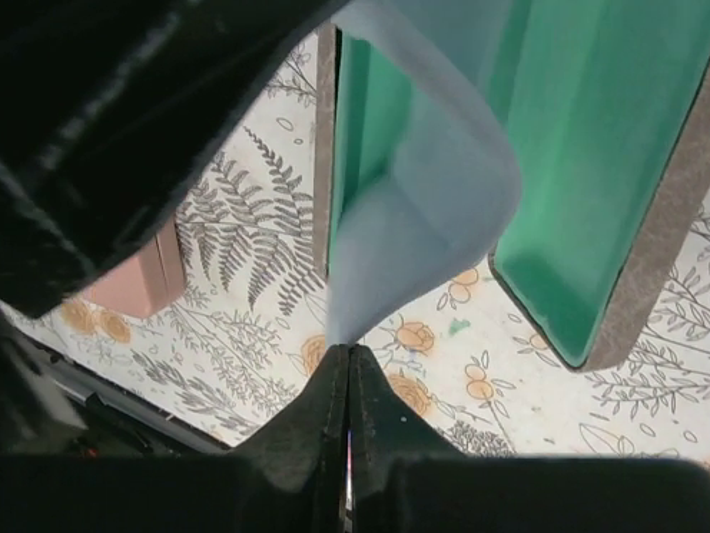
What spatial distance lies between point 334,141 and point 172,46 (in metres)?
0.10

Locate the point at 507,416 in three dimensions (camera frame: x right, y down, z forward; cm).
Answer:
(7.1, 7.0, 26.0)

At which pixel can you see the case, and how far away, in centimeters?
[692, 209], 13.9 centimeters

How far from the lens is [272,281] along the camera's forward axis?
29.1cm

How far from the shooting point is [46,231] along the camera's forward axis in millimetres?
60

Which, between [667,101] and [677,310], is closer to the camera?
[667,101]

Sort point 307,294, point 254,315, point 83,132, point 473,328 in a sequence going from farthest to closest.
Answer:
point 254,315 > point 307,294 > point 473,328 > point 83,132

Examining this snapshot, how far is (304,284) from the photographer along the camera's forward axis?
11.11 inches

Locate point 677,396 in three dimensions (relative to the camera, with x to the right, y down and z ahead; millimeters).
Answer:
(127, 51, 217)

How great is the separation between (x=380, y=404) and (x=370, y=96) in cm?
10.5

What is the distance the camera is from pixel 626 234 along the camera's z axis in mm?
152

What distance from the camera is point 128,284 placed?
0.980 feet

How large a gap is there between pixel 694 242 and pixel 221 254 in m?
0.22

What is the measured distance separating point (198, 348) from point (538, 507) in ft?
1.11

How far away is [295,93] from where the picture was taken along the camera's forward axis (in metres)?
0.23

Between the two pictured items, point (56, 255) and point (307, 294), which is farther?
point (307, 294)

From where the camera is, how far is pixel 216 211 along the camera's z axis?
287 mm

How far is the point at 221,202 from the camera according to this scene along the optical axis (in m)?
0.28
